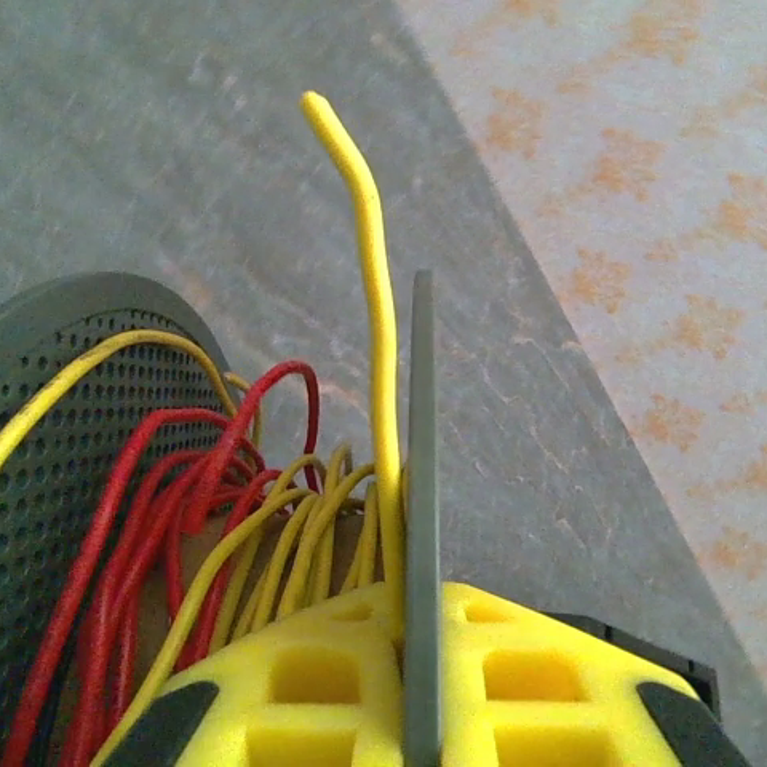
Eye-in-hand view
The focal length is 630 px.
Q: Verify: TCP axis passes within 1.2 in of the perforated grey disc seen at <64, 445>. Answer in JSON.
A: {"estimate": false}
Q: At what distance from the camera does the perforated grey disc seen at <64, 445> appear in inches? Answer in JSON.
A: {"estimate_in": 5}
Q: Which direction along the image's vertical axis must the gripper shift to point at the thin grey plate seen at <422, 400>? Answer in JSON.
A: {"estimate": "up"}
